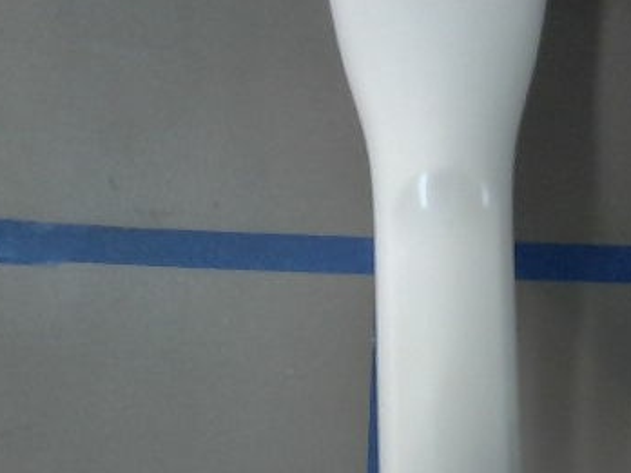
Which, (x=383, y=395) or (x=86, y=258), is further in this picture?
(x=86, y=258)

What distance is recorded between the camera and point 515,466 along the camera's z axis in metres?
0.133

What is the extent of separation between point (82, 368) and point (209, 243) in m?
0.049

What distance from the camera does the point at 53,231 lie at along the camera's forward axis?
21.4cm

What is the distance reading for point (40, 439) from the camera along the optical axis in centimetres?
23.0

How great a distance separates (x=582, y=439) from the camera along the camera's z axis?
0.218m

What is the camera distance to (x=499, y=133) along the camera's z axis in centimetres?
13.5

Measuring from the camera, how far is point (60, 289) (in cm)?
21.8

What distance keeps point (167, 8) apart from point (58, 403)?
0.106m

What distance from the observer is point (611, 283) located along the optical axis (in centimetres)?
20.6

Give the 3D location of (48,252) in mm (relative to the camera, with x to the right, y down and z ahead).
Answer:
(-66, 4, 216)

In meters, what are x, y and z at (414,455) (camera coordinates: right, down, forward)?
(0.016, 0.035, 0.132)

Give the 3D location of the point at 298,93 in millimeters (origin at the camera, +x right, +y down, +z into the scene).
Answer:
(-4, -34, 200)

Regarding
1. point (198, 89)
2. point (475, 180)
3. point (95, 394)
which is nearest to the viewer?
point (475, 180)

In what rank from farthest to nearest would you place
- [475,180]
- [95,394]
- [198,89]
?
[95,394], [198,89], [475,180]

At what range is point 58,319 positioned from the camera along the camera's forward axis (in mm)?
220

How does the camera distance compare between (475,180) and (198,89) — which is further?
(198,89)

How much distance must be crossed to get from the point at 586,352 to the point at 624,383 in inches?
0.54

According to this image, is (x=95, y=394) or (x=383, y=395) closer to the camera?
(x=383, y=395)

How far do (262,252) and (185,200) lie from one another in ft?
0.074

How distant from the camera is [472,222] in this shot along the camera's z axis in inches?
5.20

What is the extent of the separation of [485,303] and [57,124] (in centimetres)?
12.2
